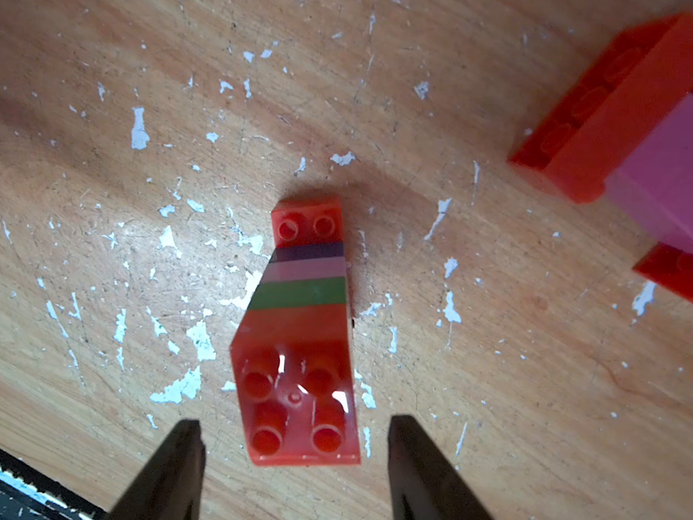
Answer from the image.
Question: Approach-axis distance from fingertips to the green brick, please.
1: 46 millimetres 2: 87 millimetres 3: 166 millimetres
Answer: 1

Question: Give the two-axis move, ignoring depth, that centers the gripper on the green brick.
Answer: right 2 millimetres and up 9 millimetres

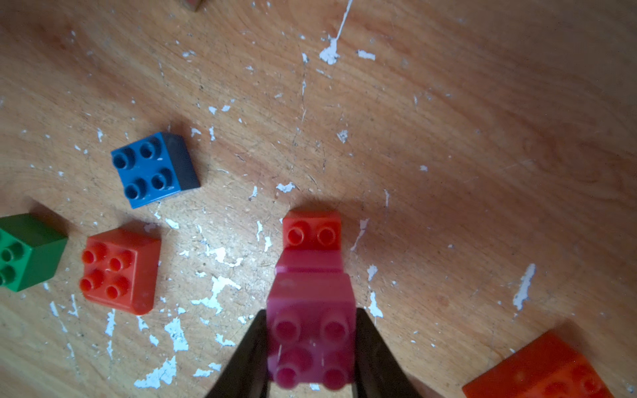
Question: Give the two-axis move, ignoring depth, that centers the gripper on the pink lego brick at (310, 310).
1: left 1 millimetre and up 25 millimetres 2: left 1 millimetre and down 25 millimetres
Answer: 1

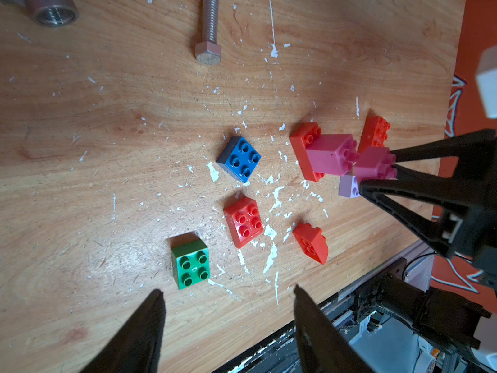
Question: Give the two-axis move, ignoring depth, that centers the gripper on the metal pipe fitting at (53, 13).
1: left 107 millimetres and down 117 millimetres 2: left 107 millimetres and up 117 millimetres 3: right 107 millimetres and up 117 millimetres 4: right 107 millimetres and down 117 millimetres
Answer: 2

